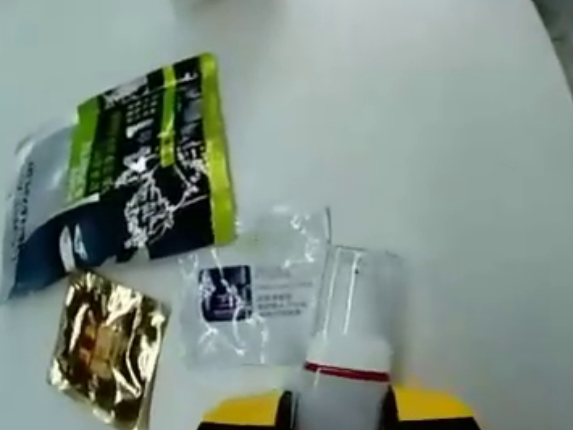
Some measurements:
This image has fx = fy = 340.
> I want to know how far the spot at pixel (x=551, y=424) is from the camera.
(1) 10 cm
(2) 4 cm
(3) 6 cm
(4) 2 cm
1
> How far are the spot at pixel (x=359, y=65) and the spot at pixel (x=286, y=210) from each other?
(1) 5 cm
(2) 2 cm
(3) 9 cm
3
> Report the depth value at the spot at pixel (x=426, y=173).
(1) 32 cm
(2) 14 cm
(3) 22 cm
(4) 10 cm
2
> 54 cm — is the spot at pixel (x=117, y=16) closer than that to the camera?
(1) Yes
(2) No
1
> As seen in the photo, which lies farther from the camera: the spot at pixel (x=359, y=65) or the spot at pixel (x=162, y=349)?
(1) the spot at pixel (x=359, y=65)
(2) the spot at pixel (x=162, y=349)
1
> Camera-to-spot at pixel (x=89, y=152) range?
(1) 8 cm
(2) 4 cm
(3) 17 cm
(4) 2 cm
3
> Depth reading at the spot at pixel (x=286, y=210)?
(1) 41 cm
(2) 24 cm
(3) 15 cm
3
